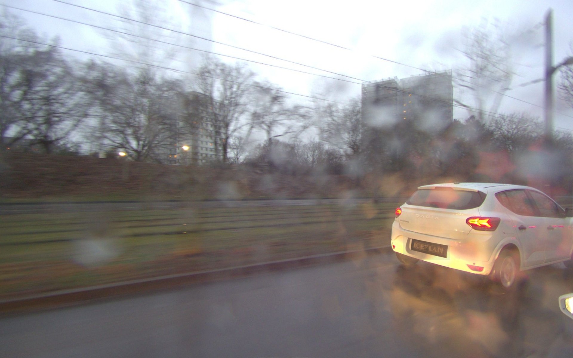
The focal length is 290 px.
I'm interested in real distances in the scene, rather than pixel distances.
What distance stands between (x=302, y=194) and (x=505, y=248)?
24.0 meters

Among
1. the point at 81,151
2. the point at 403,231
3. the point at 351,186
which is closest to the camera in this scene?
the point at 403,231

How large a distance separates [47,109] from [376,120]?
81.6 feet

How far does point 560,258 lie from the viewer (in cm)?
499

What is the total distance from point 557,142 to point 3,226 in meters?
78.6

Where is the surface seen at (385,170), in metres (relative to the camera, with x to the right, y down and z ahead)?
(14.44, -1.53, 43.86)

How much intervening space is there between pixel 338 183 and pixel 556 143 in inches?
2098

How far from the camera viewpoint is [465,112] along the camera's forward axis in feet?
34.6

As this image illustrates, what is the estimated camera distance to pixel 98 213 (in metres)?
11.3

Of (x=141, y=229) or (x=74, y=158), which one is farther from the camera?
(x=74, y=158)

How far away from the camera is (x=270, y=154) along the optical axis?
109ft

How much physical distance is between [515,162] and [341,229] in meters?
60.5

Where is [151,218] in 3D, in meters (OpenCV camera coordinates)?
(-4.56, 1.21, 9.79)

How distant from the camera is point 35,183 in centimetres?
1999

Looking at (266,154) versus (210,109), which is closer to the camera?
(210,109)

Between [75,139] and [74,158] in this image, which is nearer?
[74,158]

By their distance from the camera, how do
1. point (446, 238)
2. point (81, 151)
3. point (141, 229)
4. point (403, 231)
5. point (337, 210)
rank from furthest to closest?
point (81, 151), point (337, 210), point (141, 229), point (403, 231), point (446, 238)

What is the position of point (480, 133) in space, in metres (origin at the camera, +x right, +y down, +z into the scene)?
(6.78, -1.61, 10.41)

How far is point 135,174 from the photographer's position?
23857mm

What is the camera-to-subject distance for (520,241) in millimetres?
4311

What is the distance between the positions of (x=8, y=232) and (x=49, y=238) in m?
1.76

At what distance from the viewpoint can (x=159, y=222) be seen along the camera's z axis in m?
8.94

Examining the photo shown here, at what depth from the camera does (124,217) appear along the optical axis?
10.1 meters
